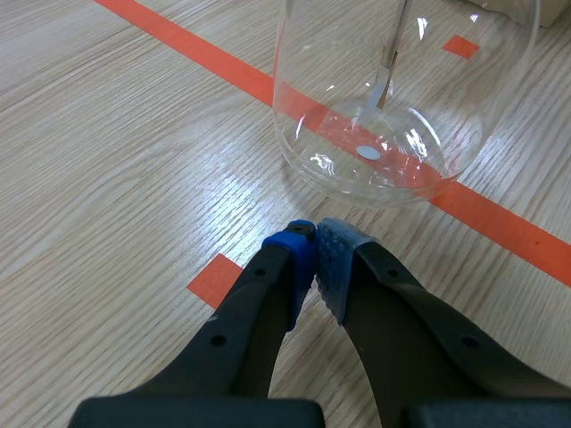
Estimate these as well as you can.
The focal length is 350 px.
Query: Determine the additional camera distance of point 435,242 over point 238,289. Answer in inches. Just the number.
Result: 2.8
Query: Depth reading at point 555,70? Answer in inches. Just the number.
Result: 8.5
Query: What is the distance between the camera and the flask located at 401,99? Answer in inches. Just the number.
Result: 8.0
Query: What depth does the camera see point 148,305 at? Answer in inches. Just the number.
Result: 5.5
